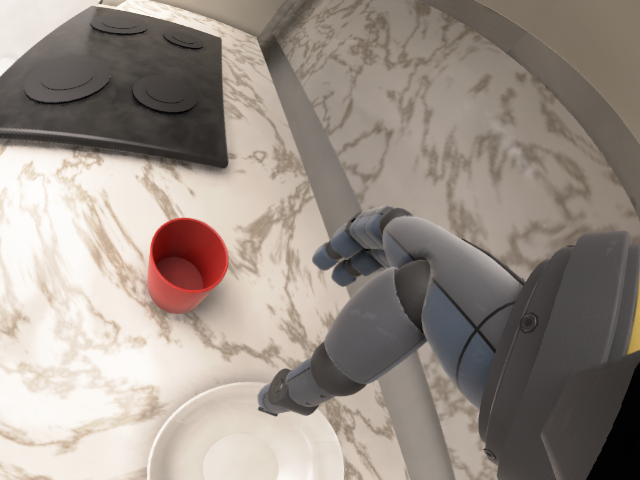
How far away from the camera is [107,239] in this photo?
23.8 cm

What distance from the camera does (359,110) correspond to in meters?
0.679

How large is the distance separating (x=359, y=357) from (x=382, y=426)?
16.20 inches

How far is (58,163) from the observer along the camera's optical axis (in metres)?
0.214

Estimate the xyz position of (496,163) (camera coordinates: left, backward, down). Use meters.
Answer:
(-0.349, -0.406, -0.151)

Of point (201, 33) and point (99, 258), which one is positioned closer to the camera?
point (99, 258)

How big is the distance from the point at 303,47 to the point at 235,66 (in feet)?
1.493

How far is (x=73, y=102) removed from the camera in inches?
9.21

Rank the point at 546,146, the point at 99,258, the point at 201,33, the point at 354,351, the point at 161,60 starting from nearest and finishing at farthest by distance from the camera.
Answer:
1. the point at 354,351
2. the point at 99,258
3. the point at 546,146
4. the point at 161,60
5. the point at 201,33

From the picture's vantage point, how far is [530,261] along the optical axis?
353 mm

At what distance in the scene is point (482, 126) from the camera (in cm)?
42.3

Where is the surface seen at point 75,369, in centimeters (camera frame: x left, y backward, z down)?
(24.8, -14.9, 13.1)

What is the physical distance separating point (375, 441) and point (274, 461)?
192 millimetres

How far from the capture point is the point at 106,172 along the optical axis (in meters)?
0.269

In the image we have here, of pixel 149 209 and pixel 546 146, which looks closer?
pixel 149 209

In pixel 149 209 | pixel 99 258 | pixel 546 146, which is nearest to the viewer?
pixel 99 258

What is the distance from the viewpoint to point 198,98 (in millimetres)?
438

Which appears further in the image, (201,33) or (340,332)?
(201,33)

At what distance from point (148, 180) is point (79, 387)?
29.2 centimetres

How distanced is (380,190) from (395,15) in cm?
60.7

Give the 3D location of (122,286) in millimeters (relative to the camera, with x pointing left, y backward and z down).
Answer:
(227, -230, 54)

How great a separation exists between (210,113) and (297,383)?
514 millimetres

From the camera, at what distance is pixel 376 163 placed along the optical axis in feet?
2.066
